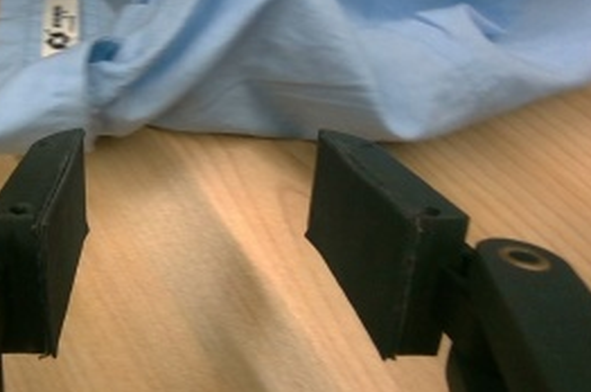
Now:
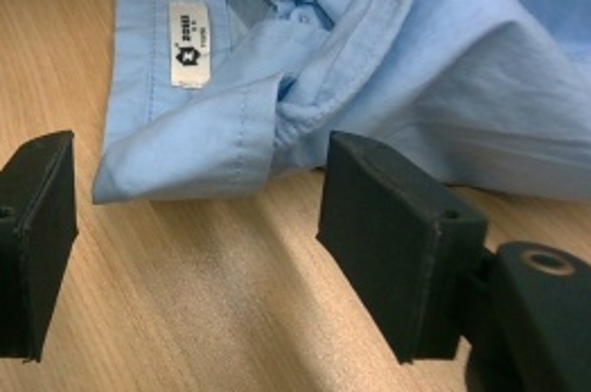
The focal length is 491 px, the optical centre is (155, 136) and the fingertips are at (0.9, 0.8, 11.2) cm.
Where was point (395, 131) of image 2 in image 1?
[228, 90]
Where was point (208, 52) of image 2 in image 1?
[76, 37]
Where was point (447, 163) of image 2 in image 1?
[277, 116]
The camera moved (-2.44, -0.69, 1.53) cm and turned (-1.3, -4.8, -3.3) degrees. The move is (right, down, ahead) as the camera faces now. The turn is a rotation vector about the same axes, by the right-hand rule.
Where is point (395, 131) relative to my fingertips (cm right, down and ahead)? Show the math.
Match in image 1: (228, 90)
Lens distortion: small
Corrected for the turn = (228, 90) rotated by (1.3, 4.8, 3.3) degrees = (274, 83)
Parallax in x = 274 - 395 = -121 px
Pixels from centre = 274 - 155 = 119 px
Depth = (focal length * move right - pixels from centre * move ahead) / parallax = (491 * (-2.44) - 119 * 1.53) / (-121) = (-1198.04 - 182.07) / (-121) = -1380.11 / (-121) = 11.4 cm
Right of the camera = (x - centre x) * depth / focal length = (395 - 155) * 11.4 / 491 = 5.6 cm
Down from the camera = (y - centre y) * depth / focal length = (131 - 136) * 11.4 / 491 = -0.1 cm
Offset = (right, down, depth) - fingertips = (5.6, -0.1, 11.4) - (0.9, 0.8, 11.2) = (4.7, -0.9, 0.2) cm
If I closed now, would that point be between the fingertips? maybe
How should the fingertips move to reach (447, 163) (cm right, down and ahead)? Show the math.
Match in image 1: (277, 116)
Lens distortion: small
Corrected for the turn = (277, 116) rotated by (1.3, 4.8, 3.3) degrees = (323, 113)
Parallax in x = 323 - 447 = -124 px
Pixels from centre = 323 - 155 = 168 px
Depth = (focal length * move right - pixels from centre * move ahead) / parallax = (491 * (-2.44) - 168 * 1.53) / (-124) = (-1198.04 - 257.04) / (-124) = -1455.08 / (-124) = 11.7 cm
Right of the camera = (x - centre x) * depth / focal length = (447 - 155) * 11.7 / 491 = 7.0 cm
Down from the camera = (y - centre y) * depth / focal length = (163 - 136) * 11.7 / 491 = 0.6 cm
Offset = (right, down, depth) - fingertips = (7.0, 0.6, 11.7) - (0.9, 0.8, 11.2) = (6.1, -0.2, 0.5) cm
If I closed now, would that point be between the fingertips? no
